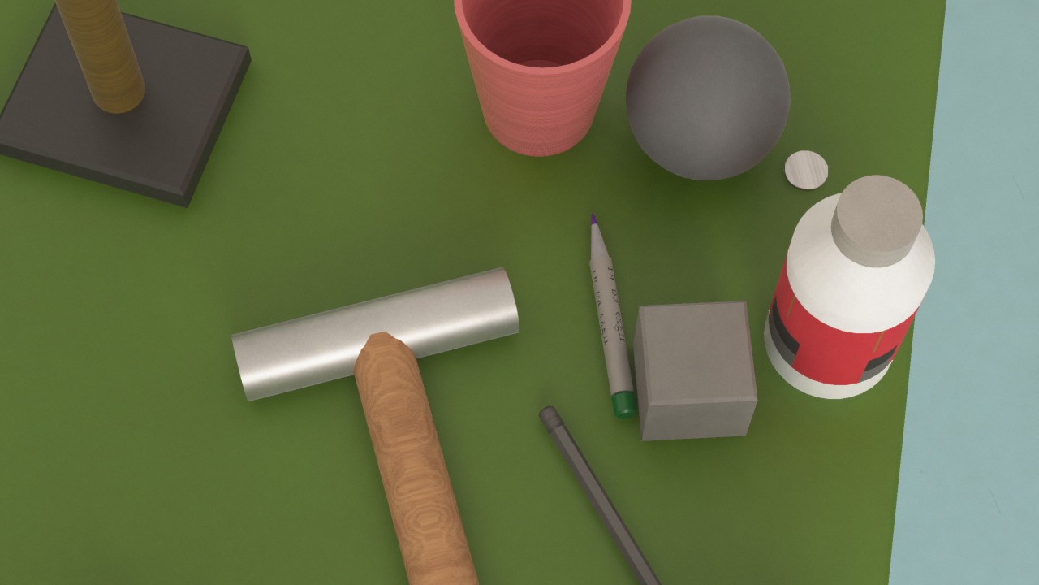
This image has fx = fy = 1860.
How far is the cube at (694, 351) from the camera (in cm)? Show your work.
True size: about 5.4 cm
Edges: (692, 303), (698, 437)
Size in the image = sqrt((698 - 692)^2 + (437 - 303)^2) = 134 px
Depth = focal length * true size / size in the image = 1860 * 5.4 / 134 = 75.0 cm
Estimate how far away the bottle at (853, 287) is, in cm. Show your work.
True size: about 5.1 cm
Edges: (787, 254), (913, 317)
Size in the image = sqrt((913 - 787)^2 + (317 - 254)^2) = 141 px
Depth = focal length * true size / size in the image = 1860 * 5.1 / 141 = 67.3 cm
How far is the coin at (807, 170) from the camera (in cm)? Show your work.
True size: about 1.8 cm
Edges: (784, 170), (828, 170)
Size in the image = 828 - 784 = 44 px
Depth = focal length * true size / size in the image = 1860 * 1.8 / 44 = 76.1 cm
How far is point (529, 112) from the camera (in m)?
0.74
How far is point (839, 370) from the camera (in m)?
0.71
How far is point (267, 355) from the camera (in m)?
0.72
